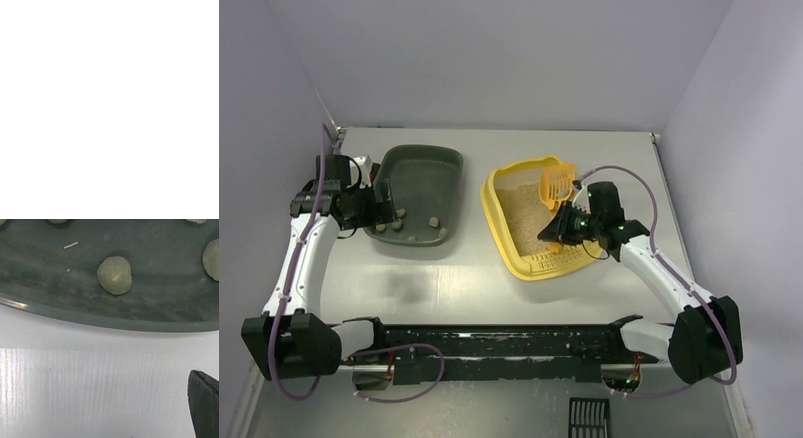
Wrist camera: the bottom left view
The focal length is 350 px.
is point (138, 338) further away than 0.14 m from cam yes
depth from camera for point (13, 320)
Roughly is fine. Around 0.30 m.
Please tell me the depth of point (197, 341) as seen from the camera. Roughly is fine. Estimated at 0.34 m.
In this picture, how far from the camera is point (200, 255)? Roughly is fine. It's about 0.32 m away.
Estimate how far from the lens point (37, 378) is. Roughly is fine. Roughly 0.32 m.
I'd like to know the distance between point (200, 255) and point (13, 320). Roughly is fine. About 0.17 m, straight-line.
